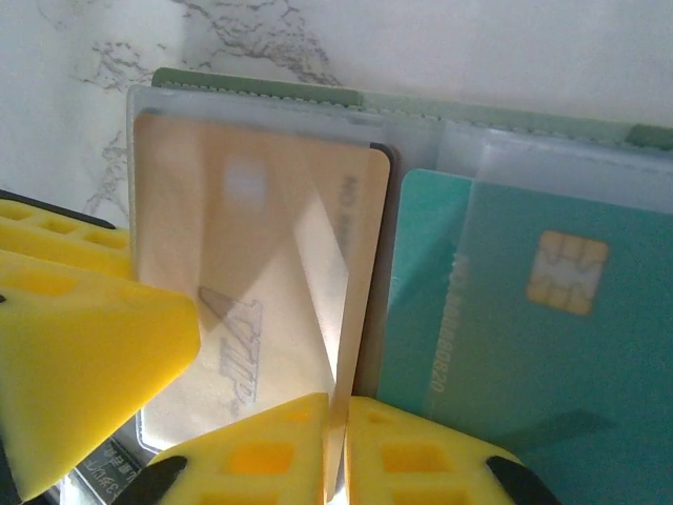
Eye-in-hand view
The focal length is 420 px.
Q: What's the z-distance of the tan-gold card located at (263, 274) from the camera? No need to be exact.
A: roughly 9 cm
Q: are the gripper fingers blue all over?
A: No, they're yellow with black parts.
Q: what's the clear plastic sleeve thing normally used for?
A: It's used to hold and protect cards while keeping them visible.
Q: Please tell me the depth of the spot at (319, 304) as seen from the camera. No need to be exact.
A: roughly 8 cm
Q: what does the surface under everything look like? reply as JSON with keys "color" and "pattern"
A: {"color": "white", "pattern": "grey marble veining"}
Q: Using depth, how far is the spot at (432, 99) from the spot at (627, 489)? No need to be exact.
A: roughly 7 cm
